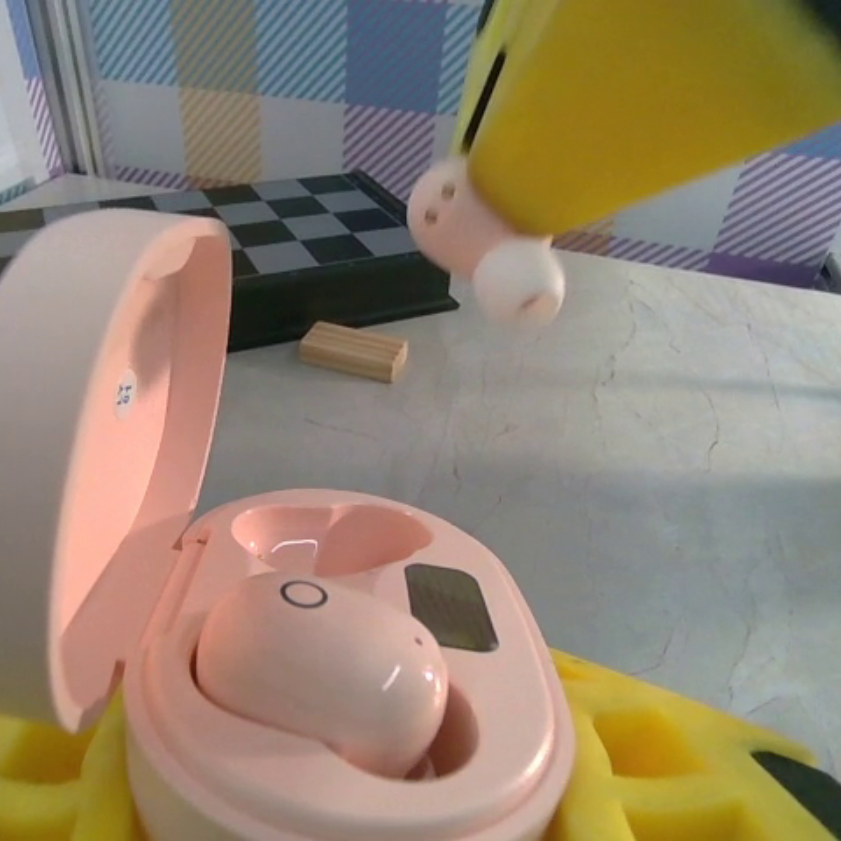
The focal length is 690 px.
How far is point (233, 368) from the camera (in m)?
0.419
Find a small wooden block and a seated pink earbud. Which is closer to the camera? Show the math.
Small wooden block: pixel (353, 351), depth ≈ 41.1 cm
Seated pink earbud: pixel (318, 663), depth ≈ 5.3 cm
Comparison: 5.3 < 41.1
Closer to the camera: seated pink earbud
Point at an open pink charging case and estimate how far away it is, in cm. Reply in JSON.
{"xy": [519, 736], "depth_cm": 5.5}
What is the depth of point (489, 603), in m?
0.073
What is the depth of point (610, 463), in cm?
35.9
